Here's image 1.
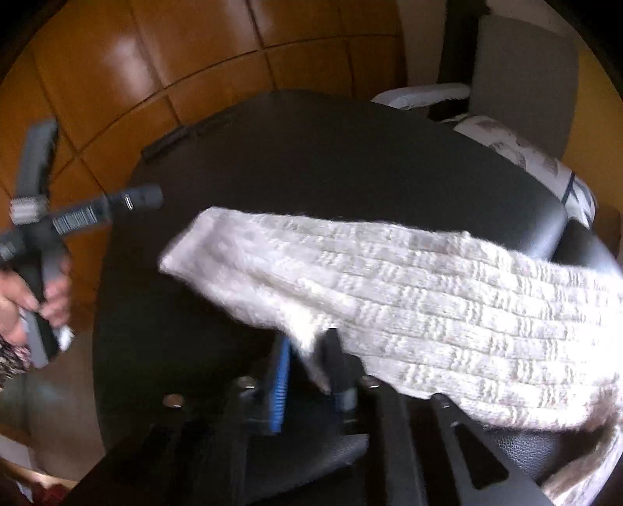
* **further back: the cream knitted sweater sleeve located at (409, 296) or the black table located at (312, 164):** the black table
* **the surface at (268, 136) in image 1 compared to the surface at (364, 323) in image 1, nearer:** the surface at (364, 323) in image 1
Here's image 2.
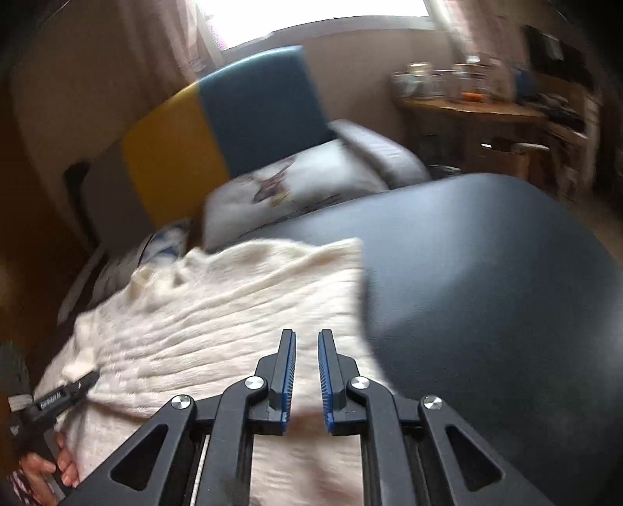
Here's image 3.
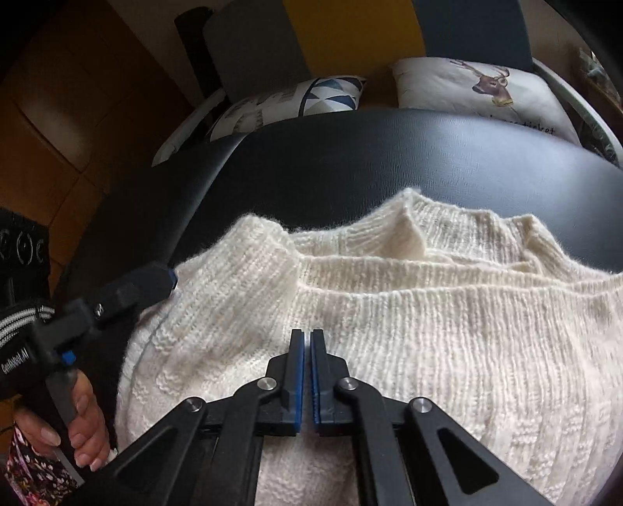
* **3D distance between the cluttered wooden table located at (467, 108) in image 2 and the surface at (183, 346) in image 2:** 38.2 in
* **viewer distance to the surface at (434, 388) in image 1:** 3.9 in
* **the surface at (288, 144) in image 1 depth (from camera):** 11.0 in
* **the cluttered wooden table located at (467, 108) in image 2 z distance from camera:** 20.9 in
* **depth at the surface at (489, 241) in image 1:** 5.5 in
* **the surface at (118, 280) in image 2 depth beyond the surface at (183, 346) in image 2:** 16.3 in
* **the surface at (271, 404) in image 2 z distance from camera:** 2.8 in
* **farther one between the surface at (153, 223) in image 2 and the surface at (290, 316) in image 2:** the surface at (153, 223) in image 2
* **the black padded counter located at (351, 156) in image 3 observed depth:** 8.5 in
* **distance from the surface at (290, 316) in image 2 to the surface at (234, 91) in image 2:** 30.6 in
